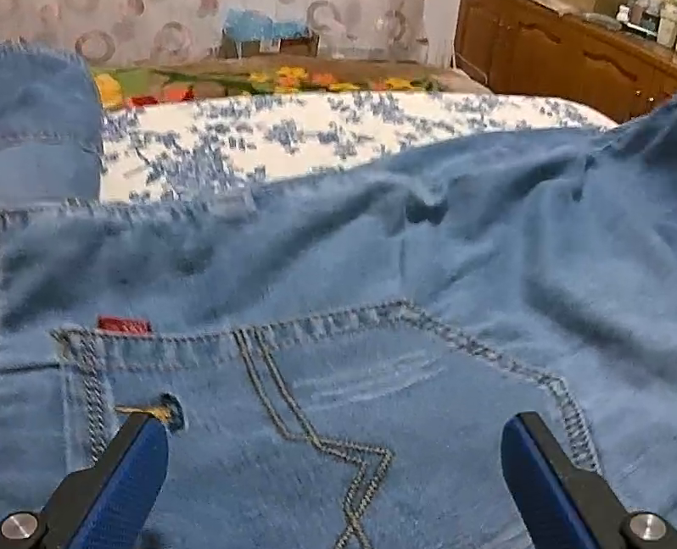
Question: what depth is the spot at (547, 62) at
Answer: Maybe 171.5 centimetres.

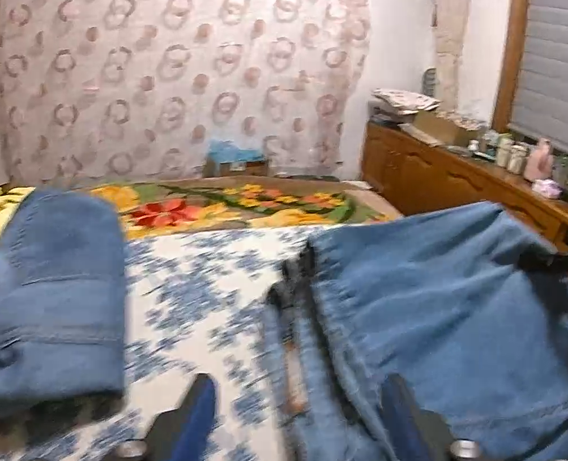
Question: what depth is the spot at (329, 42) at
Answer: Maybe 195.5 centimetres.

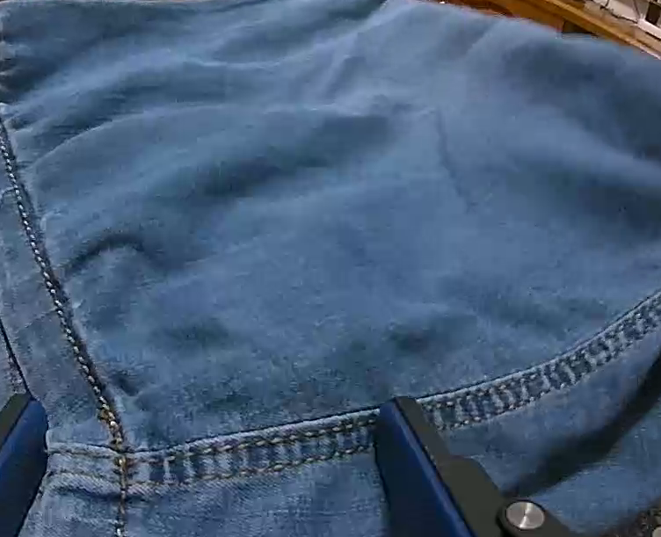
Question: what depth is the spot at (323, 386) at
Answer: Maybe 11.1 centimetres.

